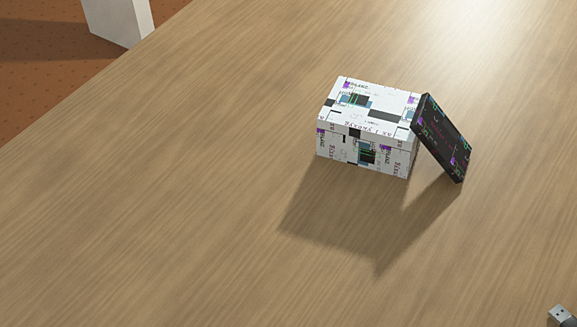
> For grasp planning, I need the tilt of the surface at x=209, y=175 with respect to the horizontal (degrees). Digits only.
0
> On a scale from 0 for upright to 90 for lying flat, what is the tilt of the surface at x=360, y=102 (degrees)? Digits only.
90
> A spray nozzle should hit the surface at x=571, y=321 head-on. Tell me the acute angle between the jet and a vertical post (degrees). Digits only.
1
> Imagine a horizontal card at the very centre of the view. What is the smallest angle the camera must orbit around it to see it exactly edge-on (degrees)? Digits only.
47
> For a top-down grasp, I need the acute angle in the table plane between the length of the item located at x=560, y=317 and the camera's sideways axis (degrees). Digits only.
56
